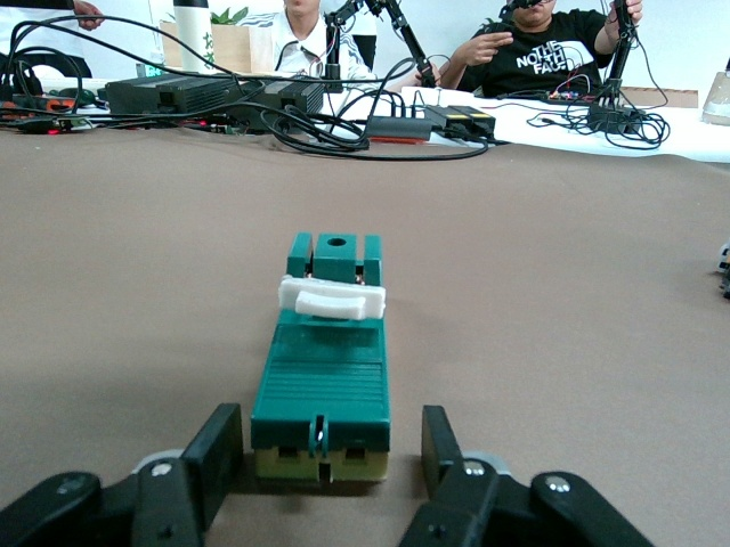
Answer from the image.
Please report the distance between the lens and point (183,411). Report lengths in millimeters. 172
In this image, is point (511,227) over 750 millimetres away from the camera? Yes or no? No
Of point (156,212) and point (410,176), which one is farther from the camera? point (410,176)
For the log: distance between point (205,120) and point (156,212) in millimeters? 322
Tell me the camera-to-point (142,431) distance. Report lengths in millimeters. 163
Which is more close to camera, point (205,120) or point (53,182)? point (53,182)
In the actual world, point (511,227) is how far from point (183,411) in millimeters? 279
